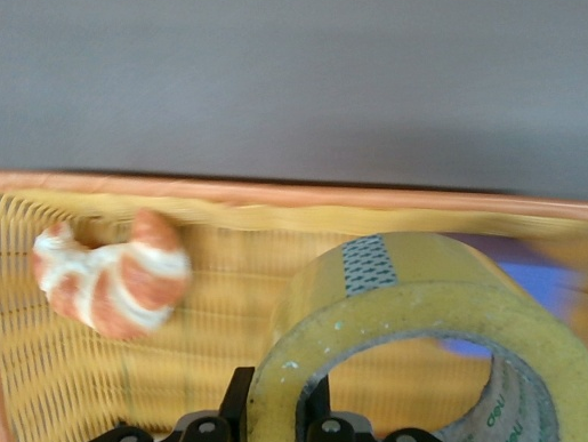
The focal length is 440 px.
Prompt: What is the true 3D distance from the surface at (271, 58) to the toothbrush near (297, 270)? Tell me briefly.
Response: I'd need a view that shows the toothbrush, and this one doesn't.

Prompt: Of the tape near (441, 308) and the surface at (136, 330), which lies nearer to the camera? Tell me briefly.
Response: The tape near (441, 308), by the look of it.

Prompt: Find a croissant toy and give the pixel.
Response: (115, 274)

